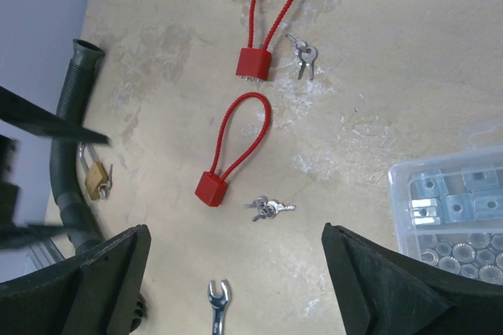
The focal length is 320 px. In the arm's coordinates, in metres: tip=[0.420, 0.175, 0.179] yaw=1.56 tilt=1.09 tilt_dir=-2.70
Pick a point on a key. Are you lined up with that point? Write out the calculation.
Key: pixel (308, 55)
Going straight down, the gripper lands at: (360, 211)
Gap right in the image: about -0.043 m
Gap up in the image: about 0.154 m
Image right, in the arm's axes = (cos(yaw), sin(yaw)) = (cos(1.56), sin(1.56)) = (0.011, 1.000)
Image up, in the arm's axes = (-sin(yaw), cos(yaw)) = (-1.000, 0.011)
Move = gap right * image right + gap up * image up = -0.043 * (0.011, 1.000) + 0.154 * (-1.000, 0.011) = (-0.154, -0.041) m
Goal = tip + move = (0.420, 0.175) + (-0.154, -0.041) = (0.266, 0.134) m
Distance to move = sqrt((-0.154)^2 + (-0.041)^2) = 0.159 m
Lined up (within 0.02 m)? 0.159 >= 0.02, so no
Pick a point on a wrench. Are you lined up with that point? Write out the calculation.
Wrench: pixel (218, 302)
Going straight down, the gripper lands at: (360, 211)
Gap right in the image: about -0.166 m
Gap up in the image: about -0.107 m
Image right, in the arm's axes = (cos(yaw), sin(yaw)) = (cos(1.56), sin(1.56)) = (0.011, 1.000)
Image up, in the arm's axes = (-sin(yaw), cos(yaw)) = (-1.000, 0.011)
Move = gap right * image right + gap up * image up = -0.166 * (0.011, 1.000) + (-0.107) * (-1.000, 0.011) = (0.105, -0.167) m
Goal = tip + move = (0.420, 0.175) + (0.105, -0.167) = (0.525, 0.008) m
Distance to move = sqrt(0.105^2 + (-0.167)^2) = 0.197 m
Lined up (within 0.02 m)? 0.197 >= 0.02, so no
